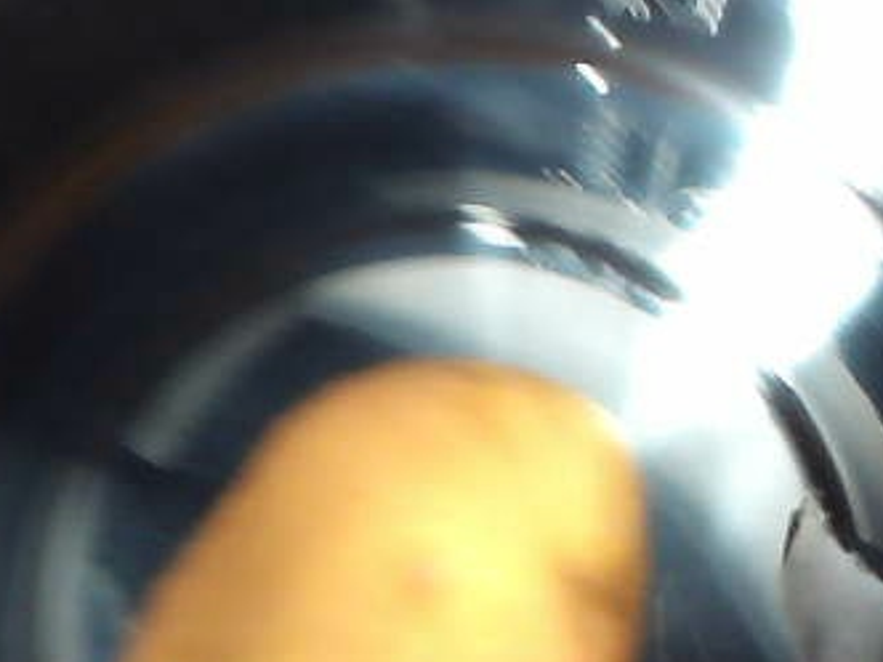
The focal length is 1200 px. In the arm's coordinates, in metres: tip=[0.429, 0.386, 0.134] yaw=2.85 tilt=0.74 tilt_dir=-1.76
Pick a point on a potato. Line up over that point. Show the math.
Potato: at (373, 658)
Spot straight below the gripper: (368, 541)
Gap right in the picture ≈ 0.001 m
Gap up in the picture ≈ -0.012 m
Picture right, in the arm's axes = (cos(yaw), sin(yaw)) = (cos(2.85), sin(2.85)) = (-0.958, 0.287)
Picture up, in the arm's axes = (-sin(yaw), cos(yaw)) = (-0.287, -0.958)
Move = gap right × picture right + gap up × picture up = 0.001 × (-0.958, 0.287) + (-0.012) × (-0.287, -0.958) = (0.002, 0.012) m
Target = tip + move = (0.429, 0.386) + (0.002, 0.012) = (0.431, 0.398) m
Length of the move = √(0.002² + 0.012²) = 0.012 m
Already lined up (within 0.02 m)? 0.012 < 0.02, so yes
